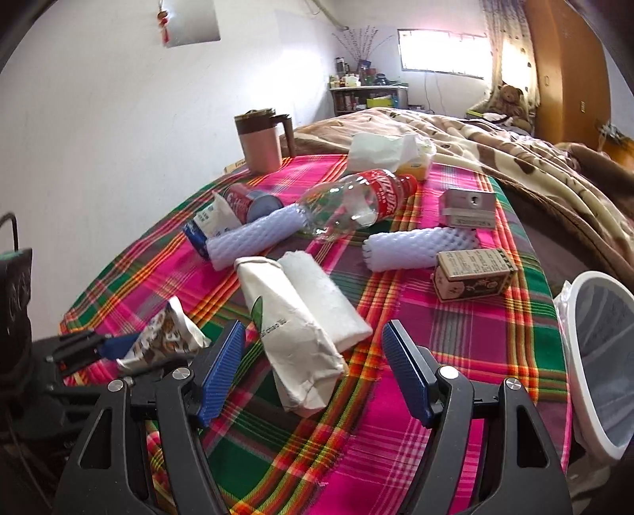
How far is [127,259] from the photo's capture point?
30.1 centimetres

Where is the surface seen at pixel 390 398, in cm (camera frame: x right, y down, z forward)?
(4.7, 8.1, 12.5)

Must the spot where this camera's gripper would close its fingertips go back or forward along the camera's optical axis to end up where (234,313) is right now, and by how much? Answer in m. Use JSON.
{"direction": "forward", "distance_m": 0.069}

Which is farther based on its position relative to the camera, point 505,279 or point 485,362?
point 505,279

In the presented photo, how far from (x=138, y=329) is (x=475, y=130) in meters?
1.188

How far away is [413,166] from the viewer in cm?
32.6

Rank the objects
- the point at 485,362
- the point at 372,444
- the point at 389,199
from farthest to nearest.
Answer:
the point at 389,199
the point at 485,362
the point at 372,444

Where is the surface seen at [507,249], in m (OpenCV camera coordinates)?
(0.213, -0.015, 0.202)

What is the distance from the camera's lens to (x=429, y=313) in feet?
0.552

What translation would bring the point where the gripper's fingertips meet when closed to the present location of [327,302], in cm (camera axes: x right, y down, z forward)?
(1.1, -0.9, 4.2)

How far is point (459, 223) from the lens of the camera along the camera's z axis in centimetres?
19.0

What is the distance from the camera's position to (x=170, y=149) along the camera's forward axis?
1.020 m

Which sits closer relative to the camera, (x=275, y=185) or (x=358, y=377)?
(x=358, y=377)

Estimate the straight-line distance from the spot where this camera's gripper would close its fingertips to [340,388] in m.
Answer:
0.045

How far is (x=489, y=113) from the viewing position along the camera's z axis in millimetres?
1444

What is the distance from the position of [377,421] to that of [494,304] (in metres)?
0.135

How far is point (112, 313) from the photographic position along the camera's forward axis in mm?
215

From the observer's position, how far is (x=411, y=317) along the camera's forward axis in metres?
0.170

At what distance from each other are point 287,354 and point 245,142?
0.442m

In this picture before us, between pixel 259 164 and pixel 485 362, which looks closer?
pixel 485 362

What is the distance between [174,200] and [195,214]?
3.191 feet

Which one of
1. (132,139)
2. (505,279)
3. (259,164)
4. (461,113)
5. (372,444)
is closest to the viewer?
(372,444)

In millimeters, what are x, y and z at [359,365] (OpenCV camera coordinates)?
(31, 66, 147)

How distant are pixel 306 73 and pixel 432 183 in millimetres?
2009

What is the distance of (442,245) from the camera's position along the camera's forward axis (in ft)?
0.617

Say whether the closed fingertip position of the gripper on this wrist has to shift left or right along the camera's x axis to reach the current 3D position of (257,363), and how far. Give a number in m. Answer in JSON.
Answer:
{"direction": "left", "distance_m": 0.038}

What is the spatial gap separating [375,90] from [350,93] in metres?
0.260
